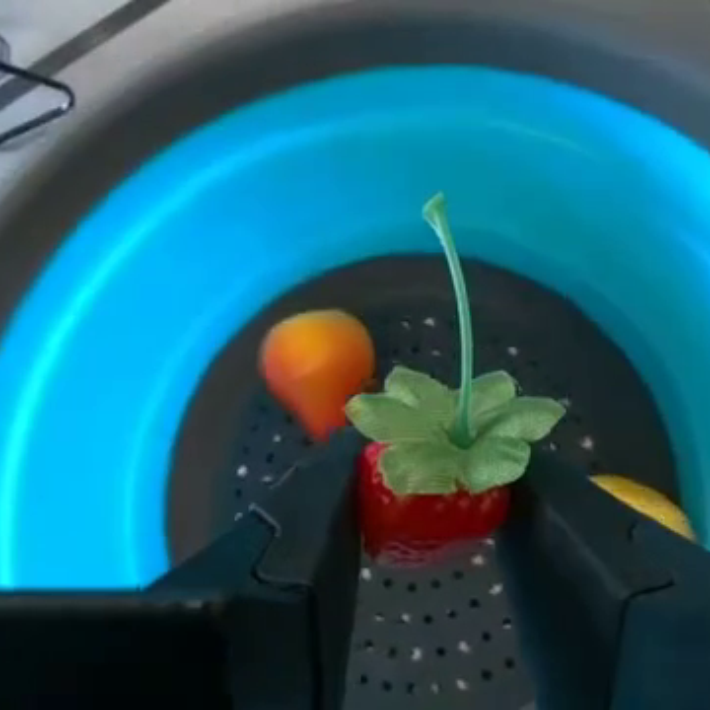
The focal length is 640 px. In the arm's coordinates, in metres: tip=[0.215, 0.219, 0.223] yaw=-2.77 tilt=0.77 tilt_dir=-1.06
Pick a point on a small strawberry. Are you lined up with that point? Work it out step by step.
Small strawberry: at (442, 462)
Going straight down, the gripper lands at: (423, 470)
Error right in the image ~ 0.004 m
Error up in the image ~ -0.005 m
Image right, in the arm's axes = (cos(yaw), sin(yaw)) = (cos(-2.77), sin(-2.77)) = (-0.932, -0.363)
Image up, in the arm's axes = (-sin(yaw), cos(yaw)) = (0.363, -0.932)
Move = error right * image right + error up * image up = 0.004 * (-0.932, -0.363) + (-0.005) * (0.363, -0.932) = (-0.006, 0.003) m
Target = tip + move = (0.215, 0.219) + (-0.006, 0.003) = (0.209, 0.222) m
Length of the move = sqrt((-0.006)**2 + 0.003**2) = 0.007 m
Lined up (within 0.02 m)? 0.007 < 0.02, so yes
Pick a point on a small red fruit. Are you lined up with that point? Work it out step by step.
Small red fruit: at (415, 525)
Going straight down, the gripper lands at: (423, 470)
Error right in the image ~ 0.000 m
Error up in the image ~ -0.012 m
Image right, in the arm's axes = (cos(yaw), sin(yaw)) = (cos(-2.77), sin(-2.77)) = (-0.932, -0.363)
Image up, in the arm's axes = (-sin(yaw), cos(yaw)) = (0.363, -0.932)
Move = error right * image right + error up * image up = 0.000 * (-0.932, -0.363) + (-0.012) * (0.363, -0.932) = (-0.004, 0.011) m
Target = tip + move = (0.215, 0.219) + (-0.004, 0.011) = (0.211, 0.230) m
Length of the move = sqrt((-0.004)**2 + 0.011**2) = 0.012 m
Lined up (within 0.02 m)? 0.012 < 0.02, so yes
